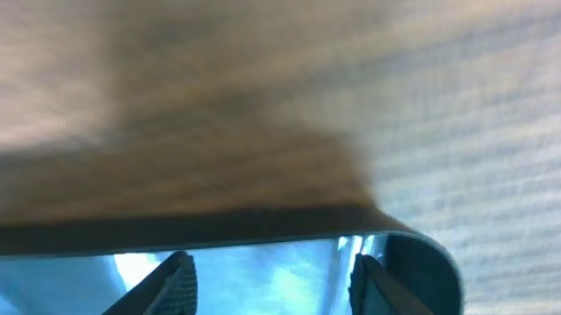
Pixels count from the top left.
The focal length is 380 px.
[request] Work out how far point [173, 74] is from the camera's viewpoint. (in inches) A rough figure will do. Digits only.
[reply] 5
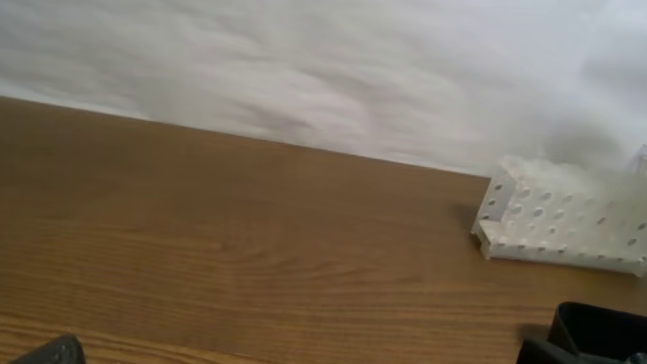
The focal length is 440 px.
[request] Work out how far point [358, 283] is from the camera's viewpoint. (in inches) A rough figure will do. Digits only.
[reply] 16
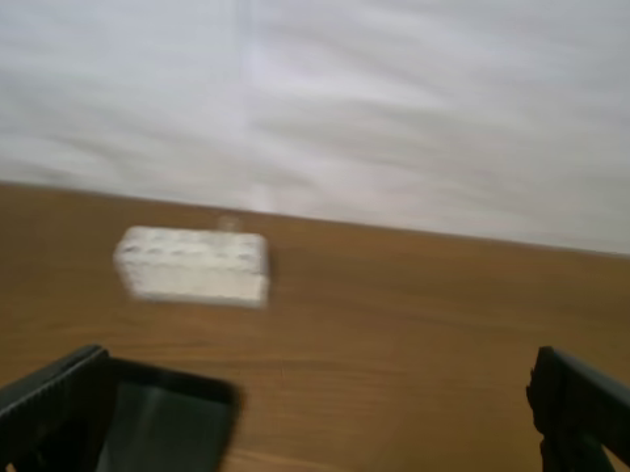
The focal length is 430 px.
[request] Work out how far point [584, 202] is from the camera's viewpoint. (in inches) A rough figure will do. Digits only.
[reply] 24
